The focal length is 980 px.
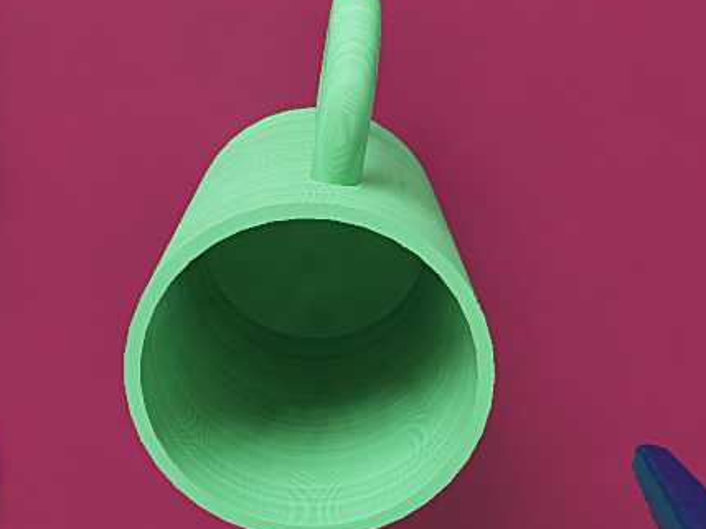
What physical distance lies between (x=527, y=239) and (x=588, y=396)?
5.3cm

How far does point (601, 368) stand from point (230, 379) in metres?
0.117

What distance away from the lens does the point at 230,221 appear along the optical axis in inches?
6.86

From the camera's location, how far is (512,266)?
0.931ft

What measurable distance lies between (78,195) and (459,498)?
14.8cm

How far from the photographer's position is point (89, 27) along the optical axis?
259mm

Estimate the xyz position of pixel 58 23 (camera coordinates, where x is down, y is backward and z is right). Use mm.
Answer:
(-65, -259, -79)

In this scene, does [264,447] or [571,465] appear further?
[571,465]

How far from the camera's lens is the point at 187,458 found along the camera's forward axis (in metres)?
0.196

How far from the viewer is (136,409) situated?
18.6cm

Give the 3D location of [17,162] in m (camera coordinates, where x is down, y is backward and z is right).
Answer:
(-0.029, -0.271, -0.094)

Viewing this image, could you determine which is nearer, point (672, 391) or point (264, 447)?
point (264, 447)

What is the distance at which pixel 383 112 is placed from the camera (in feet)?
0.881

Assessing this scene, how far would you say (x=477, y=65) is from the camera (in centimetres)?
26.5

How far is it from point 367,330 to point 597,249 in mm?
69

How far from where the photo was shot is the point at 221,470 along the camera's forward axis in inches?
7.99

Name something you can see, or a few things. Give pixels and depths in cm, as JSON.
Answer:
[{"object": "mug", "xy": [312, 320], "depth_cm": 28.3}]
